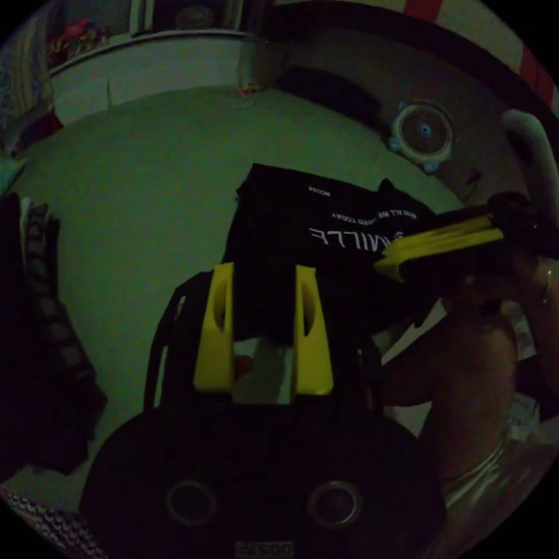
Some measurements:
(1) What's the distance from my viewpoint to the spot at <381, 140> in inches?
Solution: About 32.5 in.
(2) Looking at this photo, what's the depth of the spot at <249, 196> in inches?
Solution: About 15.4 in.
(3) Tell me whether the spot at <291, 157> is closer to the camera than the spot at <156, 282>. (yes/no)
Solution: No.
(4) Depth estimate for the spot at <216, 144>, please. Report lengths in inches.
Solution: About 19.4 in.
(5) The spot at <180, 150> is how far from the camera in inches?
Solution: About 17.8 in.
(6) What's the camera's distance to the spot at <252, 161> in inches?
Solution: About 18.5 in.
(7) Estimate how far the spot at <249, 196> lies from the spot at <381, 140> in the physical scene. Report lengths in inches.
Solution: About 37.6 in.
